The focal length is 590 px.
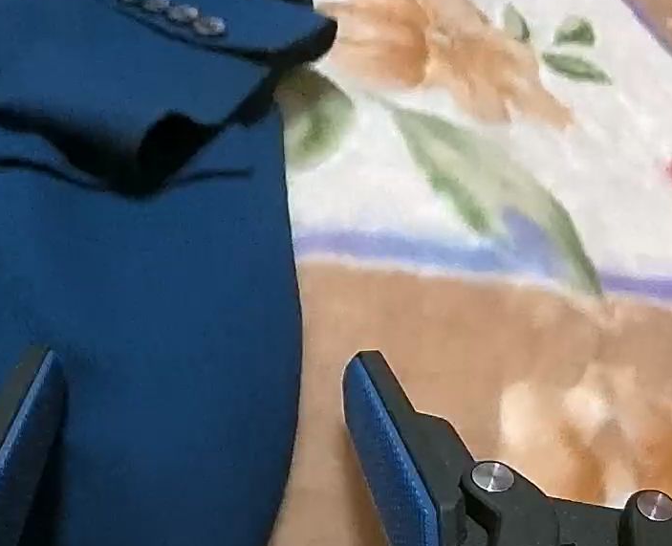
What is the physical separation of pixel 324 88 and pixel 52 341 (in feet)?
0.556

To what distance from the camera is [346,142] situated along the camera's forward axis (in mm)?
222

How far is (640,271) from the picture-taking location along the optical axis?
21.6 cm

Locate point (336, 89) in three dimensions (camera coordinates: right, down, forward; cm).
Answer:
(0.2, -7.9, 25.0)

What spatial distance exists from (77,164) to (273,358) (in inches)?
3.32

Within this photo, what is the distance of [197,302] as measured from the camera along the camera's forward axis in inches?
5.49

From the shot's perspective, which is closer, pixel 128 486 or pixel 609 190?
pixel 128 486

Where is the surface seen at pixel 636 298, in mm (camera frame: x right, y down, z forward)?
(115, 12, 203)

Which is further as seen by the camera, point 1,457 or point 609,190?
point 609,190

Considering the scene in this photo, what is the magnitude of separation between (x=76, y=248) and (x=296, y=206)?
0.240 ft

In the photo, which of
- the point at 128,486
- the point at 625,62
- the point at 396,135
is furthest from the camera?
the point at 625,62

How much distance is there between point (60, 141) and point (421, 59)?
198 mm

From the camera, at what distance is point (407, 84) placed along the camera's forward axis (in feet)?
0.887

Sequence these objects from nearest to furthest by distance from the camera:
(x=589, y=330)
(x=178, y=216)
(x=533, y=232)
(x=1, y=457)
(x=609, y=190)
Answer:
(x=1, y=457) < (x=178, y=216) < (x=589, y=330) < (x=533, y=232) < (x=609, y=190)

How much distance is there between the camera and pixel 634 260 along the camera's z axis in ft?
0.723

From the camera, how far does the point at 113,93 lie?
6.64 inches

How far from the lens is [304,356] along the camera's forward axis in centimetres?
14.7

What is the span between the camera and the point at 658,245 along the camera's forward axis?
0.232m

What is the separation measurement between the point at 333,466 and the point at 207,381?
0.115 ft

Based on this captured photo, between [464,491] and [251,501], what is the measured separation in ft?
0.163

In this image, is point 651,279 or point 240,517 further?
point 651,279

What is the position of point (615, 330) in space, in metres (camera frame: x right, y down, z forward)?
(0.097, 0.021, 0.187)

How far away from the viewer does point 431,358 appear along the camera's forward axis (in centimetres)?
15.7
